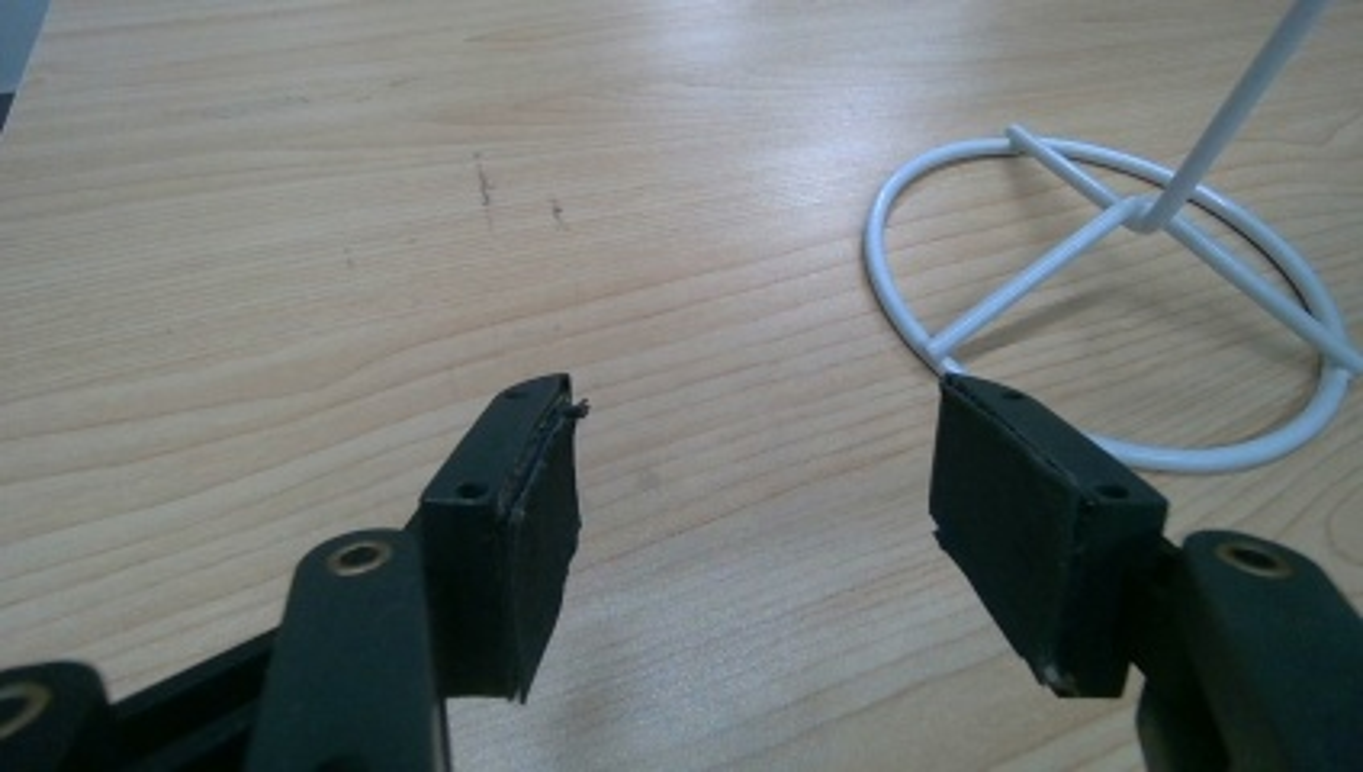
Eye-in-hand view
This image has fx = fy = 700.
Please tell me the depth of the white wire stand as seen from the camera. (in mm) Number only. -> 201
